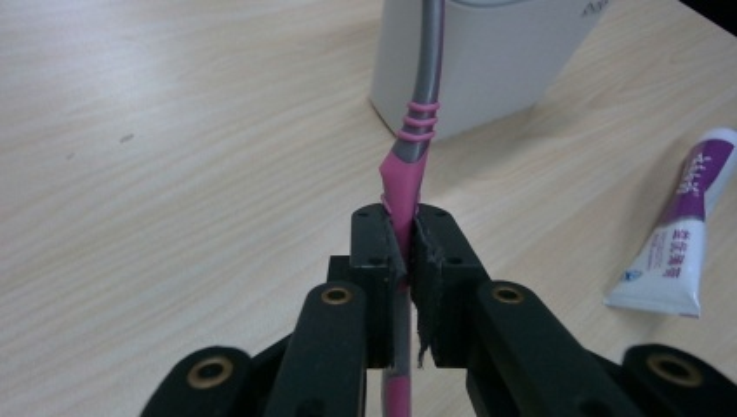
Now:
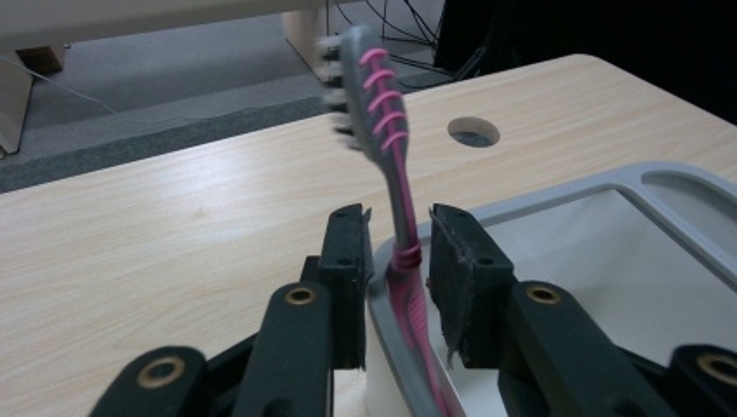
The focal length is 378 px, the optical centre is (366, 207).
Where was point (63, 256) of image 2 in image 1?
[106, 27]
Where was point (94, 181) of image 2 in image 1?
out of view
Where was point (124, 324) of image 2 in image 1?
[182, 67]
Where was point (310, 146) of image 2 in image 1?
out of view
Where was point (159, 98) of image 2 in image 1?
out of view
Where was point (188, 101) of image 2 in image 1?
out of view
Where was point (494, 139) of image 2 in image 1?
out of view
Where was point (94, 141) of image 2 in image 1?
out of view
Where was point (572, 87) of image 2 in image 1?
out of view
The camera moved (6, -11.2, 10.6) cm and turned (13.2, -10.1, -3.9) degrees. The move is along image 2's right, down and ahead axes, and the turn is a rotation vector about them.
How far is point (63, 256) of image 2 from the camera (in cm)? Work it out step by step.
In image 1: (106, 27)
Lens distortion: small
Corrected for the turn = (106, 27) rotated by (-13.2, 10.1, 3.9) degrees = (217, 124)
Disparity in x = 217 - 63 = 154 px
Pixels from centre = 217 - 366 = -149 px
Depth = (focal length · move right - pixels from centre · move ahead) / disparity = (378 · 6 - (-149) · 10.6) / 154 = (2268 - (-1579.4)) / 154 = 3847.4 / 154 = 25.0 cm
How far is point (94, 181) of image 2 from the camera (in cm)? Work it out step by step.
In image 1: out of view, so can't triangulate
Estimated depth ≈ 29.8 cm
